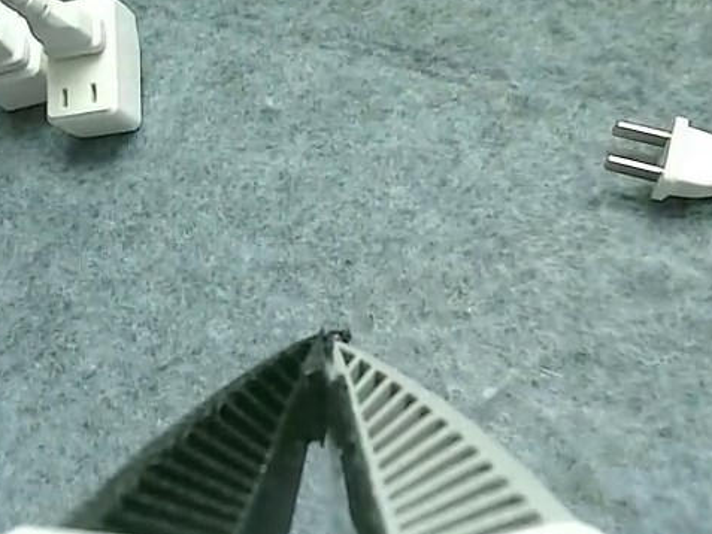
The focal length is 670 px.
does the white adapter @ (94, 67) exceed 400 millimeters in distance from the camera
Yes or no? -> No
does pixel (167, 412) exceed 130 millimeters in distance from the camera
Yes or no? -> Yes
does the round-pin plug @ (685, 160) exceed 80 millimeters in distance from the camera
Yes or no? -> Yes
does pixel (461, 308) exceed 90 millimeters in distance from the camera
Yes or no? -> Yes
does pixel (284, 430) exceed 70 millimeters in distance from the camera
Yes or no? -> Yes
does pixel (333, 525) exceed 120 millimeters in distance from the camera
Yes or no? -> Yes
